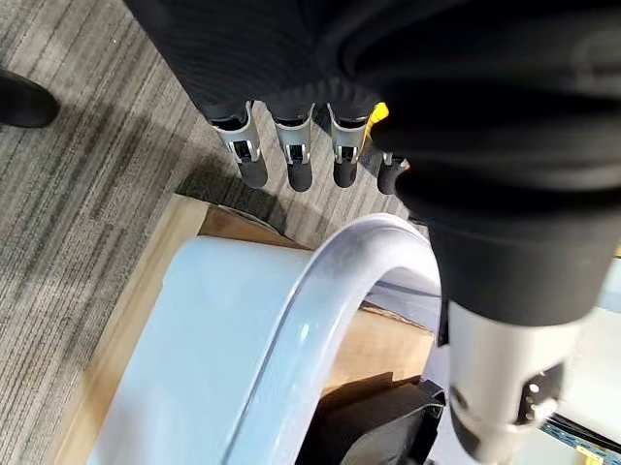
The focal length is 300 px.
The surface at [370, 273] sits 0.136 m from the camera.
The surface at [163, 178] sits 0.537 m from the camera.
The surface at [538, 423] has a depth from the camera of 0.074 m.
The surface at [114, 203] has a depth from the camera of 0.499 m.
